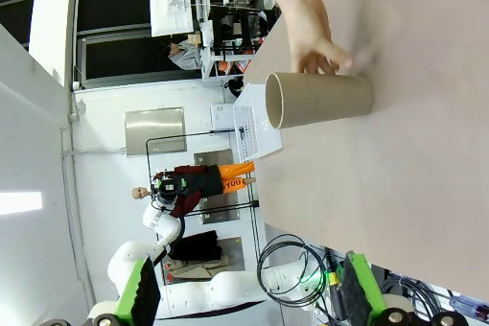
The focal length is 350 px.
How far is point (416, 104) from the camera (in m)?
0.429
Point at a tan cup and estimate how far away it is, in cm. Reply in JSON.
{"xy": [298, 98], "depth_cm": 48.0}
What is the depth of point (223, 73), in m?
3.773
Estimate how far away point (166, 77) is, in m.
4.338
